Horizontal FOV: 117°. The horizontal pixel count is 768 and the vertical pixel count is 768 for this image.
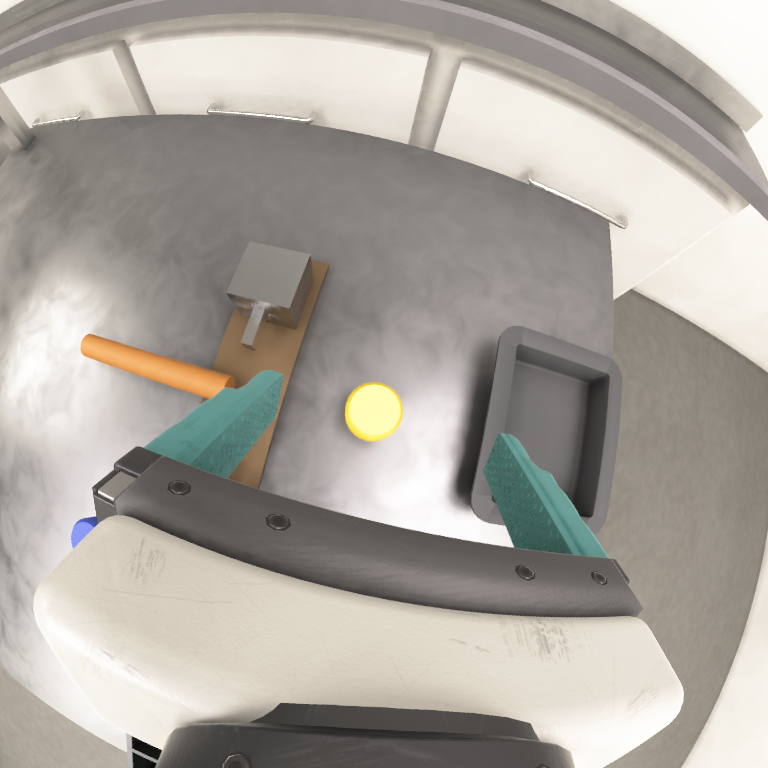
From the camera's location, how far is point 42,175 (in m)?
0.432

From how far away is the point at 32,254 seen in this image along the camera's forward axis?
399 millimetres

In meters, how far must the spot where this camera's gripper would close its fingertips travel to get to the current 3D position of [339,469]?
0.225

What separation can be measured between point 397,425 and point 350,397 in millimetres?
54

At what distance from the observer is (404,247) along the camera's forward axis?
0.459 metres

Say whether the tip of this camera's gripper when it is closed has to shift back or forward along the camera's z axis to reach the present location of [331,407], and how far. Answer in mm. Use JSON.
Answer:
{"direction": "forward", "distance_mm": 221}

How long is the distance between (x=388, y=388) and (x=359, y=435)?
0.055m

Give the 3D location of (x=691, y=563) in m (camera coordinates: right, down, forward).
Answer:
(1.470, 0.858, 1.218)

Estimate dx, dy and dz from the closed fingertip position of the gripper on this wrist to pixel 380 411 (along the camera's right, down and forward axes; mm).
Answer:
(-5, 6, 181)

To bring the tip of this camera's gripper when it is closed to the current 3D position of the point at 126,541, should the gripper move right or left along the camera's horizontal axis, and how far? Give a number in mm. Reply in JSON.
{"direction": "left", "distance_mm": 42}

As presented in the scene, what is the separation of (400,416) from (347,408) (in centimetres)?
5.3

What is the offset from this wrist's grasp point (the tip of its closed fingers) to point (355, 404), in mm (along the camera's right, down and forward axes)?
(-30, -1, 180)

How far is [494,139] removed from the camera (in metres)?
0.647

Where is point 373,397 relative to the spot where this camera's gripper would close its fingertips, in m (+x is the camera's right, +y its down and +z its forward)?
(-0.012, -0.007, 0.184)

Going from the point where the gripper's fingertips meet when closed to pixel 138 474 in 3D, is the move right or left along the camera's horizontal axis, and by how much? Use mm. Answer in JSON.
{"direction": "left", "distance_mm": 61}

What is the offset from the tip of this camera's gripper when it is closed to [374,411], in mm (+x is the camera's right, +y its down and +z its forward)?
(-11, 6, 181)

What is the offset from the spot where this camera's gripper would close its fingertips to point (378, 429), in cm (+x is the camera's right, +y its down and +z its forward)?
(-0.7, 2.3, 17.7)

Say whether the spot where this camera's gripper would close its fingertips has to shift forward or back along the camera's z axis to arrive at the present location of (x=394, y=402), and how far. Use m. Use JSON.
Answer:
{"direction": "forward", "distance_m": 0.185}

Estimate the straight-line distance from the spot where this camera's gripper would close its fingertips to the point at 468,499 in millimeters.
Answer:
258

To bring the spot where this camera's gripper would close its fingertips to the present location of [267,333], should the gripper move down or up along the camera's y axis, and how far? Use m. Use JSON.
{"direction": "up", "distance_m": 0.077}
